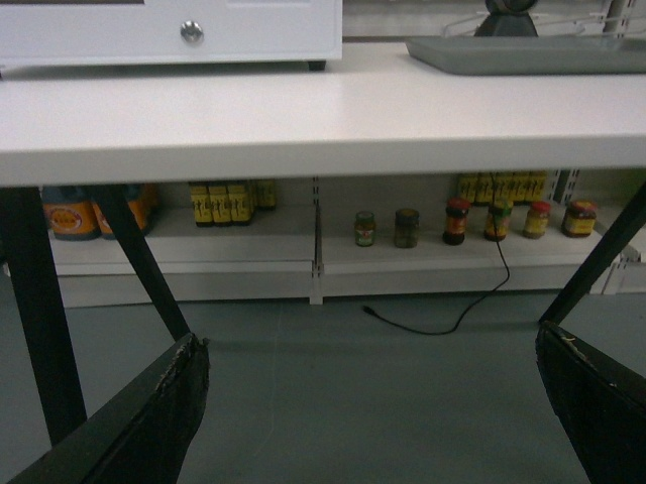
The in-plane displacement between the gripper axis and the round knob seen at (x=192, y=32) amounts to 139 mm to the left and 51 mm up.
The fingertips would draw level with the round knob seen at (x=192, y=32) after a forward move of 369 mm.
